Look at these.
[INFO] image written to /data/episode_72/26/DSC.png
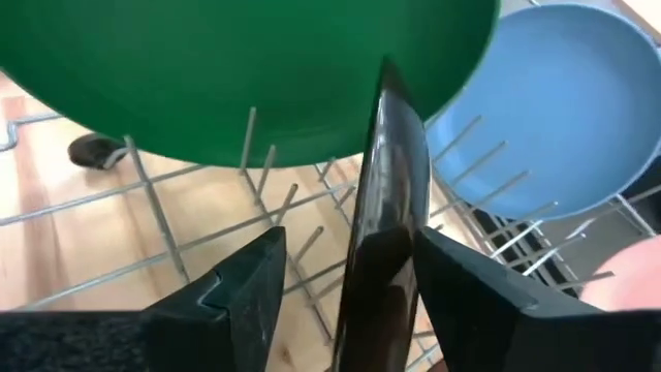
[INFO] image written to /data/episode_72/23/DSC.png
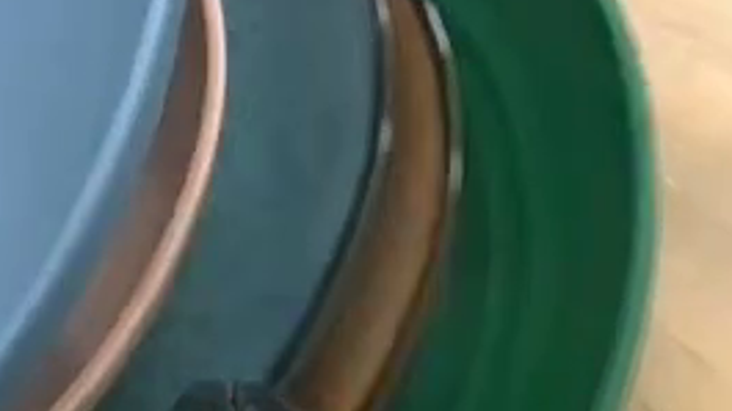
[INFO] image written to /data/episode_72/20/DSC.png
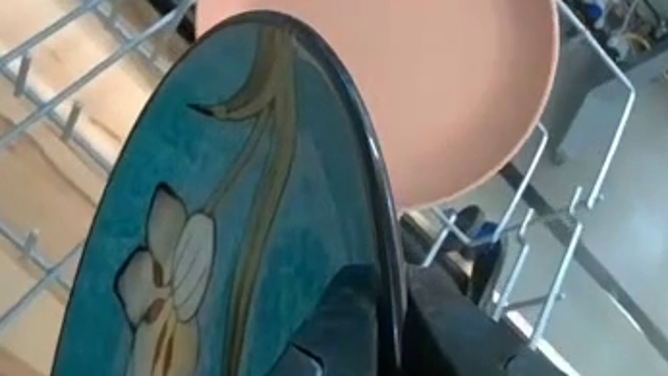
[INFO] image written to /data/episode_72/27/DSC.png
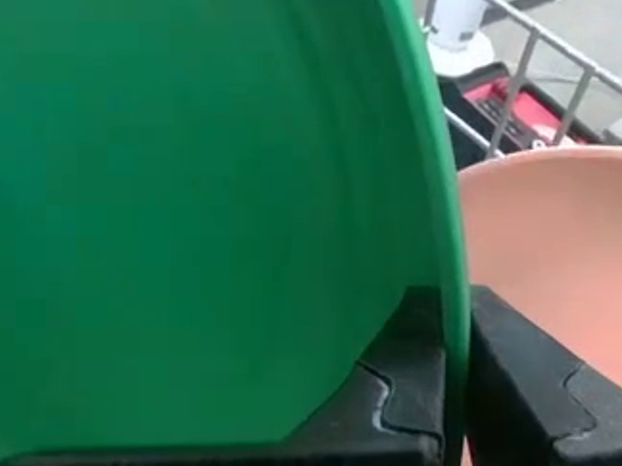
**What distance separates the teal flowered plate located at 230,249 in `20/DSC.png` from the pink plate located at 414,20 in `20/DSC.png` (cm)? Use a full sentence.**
The pink plate located at 414,20 in `20/DSC.png` lies at a distance from the teal flowered plate located at 230,249 in `20/DSC.png` of about 22.2 cm.

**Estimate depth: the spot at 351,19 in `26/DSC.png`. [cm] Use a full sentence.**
The camera is separated from the spot at 351,19 in `26/DSC.png` by 18.9 cm.

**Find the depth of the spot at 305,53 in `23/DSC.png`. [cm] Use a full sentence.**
The depth at the spot at 305,53 in `23/DSC.png` is 16.4 cm.

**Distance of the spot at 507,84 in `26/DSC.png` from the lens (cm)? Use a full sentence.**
The camera is separated from the spot at 507,84 in `26/DSC.png` by 33.0 cm.

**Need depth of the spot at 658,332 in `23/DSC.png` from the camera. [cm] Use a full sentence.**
From the lens, the spot at 658,332 in `23/DSC.png` is about 16.8 cm away.

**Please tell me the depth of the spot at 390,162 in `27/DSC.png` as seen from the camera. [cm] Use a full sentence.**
The spot at 390,162 in `27/DSC.png` appears at a camera distance of 10.8 cm.

